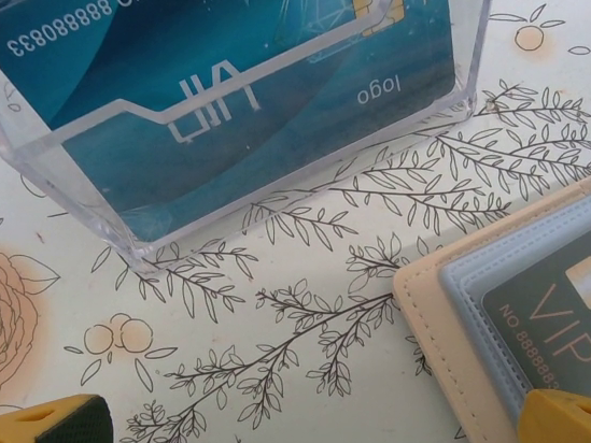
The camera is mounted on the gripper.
To set a cup down right next to the dark VIP card at (573,315), which side of the image should it go on, right or left?
right
Suppose the dark VIP card at (573,315) gets towed away from the teal credit card at (80,56). Which side of the dark VIP card at (573,315) is at the back, right or left?
left
After spinning the image a full circle, would the tan bifold card holder at (444,290) lie left or right of centre?
right
